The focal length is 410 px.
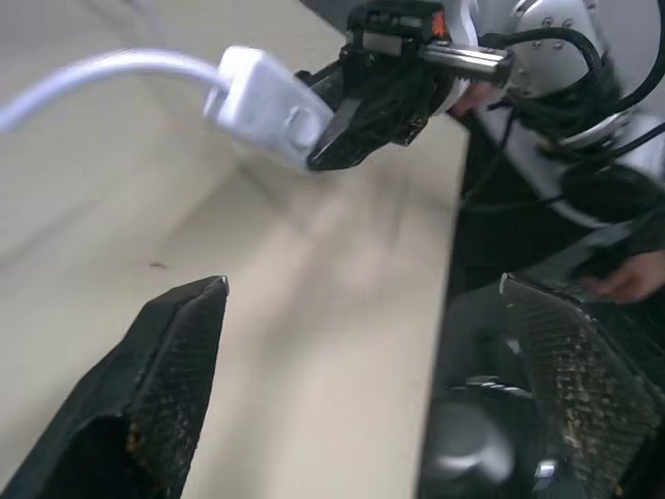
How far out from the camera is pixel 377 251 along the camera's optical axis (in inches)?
11.82

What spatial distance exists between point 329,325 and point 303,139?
0.383ft

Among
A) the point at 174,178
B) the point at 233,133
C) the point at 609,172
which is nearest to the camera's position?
the point at 233,133

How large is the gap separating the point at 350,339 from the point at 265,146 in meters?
0.132

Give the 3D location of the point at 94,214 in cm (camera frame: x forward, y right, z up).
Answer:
(20.6, -12.1, 1.9)

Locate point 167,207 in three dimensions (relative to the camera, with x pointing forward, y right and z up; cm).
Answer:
(23.2, -9.3, 2.5)

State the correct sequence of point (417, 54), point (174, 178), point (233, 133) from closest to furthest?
point (233, 133)
point (417, 54)
point (174, 178)

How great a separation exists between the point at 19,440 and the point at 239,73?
14.6 centimetres

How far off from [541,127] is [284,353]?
0.241m

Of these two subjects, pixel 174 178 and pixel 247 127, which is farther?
pixel 174 178

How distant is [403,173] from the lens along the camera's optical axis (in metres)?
0.387

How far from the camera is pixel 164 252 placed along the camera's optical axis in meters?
0.213

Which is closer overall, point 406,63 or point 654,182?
point 406,63

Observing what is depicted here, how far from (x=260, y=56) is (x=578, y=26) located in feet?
0.667

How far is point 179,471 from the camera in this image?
0.070m

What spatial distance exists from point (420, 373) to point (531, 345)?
6.60 inches

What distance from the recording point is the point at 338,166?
6.68 inches

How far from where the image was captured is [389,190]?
357 mm

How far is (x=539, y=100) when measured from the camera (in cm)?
27.4

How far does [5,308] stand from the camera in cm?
16.3

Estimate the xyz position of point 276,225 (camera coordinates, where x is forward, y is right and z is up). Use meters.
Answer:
(0.266, -0.036, 0.017)

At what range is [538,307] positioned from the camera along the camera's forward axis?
0.084 metres
